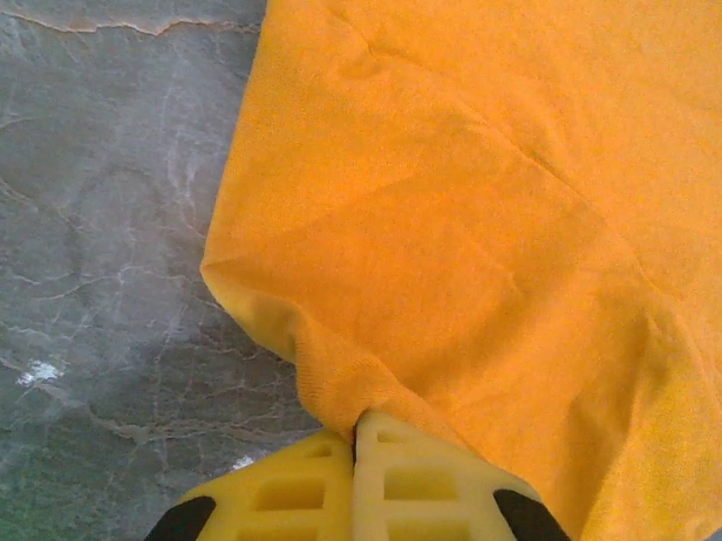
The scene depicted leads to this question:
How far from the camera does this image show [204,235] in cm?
12.8

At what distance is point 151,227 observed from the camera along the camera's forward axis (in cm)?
12.4

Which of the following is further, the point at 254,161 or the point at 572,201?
the point at 572,201

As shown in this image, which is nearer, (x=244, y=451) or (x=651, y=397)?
(x=244, y=451)

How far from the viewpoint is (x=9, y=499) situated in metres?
0.116

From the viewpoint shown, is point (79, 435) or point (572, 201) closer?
point (79, 435)

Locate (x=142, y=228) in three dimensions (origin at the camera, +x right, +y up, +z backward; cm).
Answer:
(-5.9, 1.1, -12.3)

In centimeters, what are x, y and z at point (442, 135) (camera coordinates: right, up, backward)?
(2.4, 4.1, -13.9)

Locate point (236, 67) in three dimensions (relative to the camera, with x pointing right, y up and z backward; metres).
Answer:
(-0.035, 0.057, -0.129)

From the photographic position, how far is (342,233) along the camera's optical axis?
0.134 meters

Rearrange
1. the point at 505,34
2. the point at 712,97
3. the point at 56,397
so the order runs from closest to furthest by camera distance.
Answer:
the point at 56,397
the point at 505,34
the point at 712,97

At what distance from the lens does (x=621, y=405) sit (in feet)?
0.519

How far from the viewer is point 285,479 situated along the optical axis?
2.65 inches

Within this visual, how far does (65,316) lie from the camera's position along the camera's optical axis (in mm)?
119

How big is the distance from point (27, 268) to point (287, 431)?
0.271ft

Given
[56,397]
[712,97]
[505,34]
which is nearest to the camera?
[56,397]

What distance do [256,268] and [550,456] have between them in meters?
0.115

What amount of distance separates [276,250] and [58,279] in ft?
0.188

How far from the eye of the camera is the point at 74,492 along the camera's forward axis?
0.120 m

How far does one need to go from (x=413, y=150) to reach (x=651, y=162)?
9.1 cm

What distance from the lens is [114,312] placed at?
0.400 ft

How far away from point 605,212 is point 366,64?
9.3cm

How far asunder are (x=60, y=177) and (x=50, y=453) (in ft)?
0.239
